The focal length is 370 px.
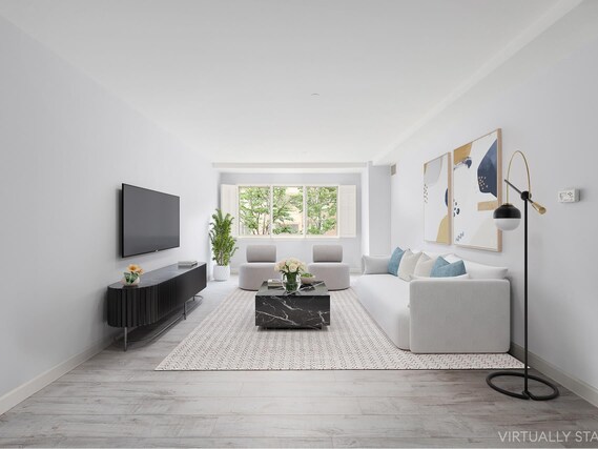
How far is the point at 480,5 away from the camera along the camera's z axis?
2258 millimetres

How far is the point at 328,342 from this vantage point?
12.2ft

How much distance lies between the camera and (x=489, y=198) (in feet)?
12.1

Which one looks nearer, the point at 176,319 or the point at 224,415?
the point at 224,415

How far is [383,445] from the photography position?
199cm

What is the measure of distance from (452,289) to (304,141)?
3.46 metres

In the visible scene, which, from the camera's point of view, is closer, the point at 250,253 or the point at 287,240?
the point at 250,253

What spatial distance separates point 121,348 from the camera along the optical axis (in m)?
3.56

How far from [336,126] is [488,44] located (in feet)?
7.96

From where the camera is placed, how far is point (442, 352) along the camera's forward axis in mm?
3291

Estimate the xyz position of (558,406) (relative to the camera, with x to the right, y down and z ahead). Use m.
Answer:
(1.70, 1.19, 2.39)

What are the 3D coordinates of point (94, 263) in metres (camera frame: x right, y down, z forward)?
(-1.88, 0.36, 3.39)

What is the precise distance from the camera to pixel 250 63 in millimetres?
3063

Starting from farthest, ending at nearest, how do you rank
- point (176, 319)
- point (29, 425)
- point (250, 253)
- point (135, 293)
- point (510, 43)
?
point (250, 253) > point (176, 319) > point (135, 293) > point (510, 43) > point (29, 425)

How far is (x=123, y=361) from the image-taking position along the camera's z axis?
10.6ft

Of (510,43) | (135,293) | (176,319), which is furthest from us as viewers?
(176,319)

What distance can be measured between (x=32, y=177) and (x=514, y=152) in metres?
3.93

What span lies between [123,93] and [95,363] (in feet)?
8.49

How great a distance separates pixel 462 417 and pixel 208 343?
2.38 meters

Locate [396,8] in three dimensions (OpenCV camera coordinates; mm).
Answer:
(617, -1357, 2306)

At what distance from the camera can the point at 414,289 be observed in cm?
324

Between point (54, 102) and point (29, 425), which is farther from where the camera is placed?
point (54, 102)

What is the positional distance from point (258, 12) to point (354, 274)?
683cm
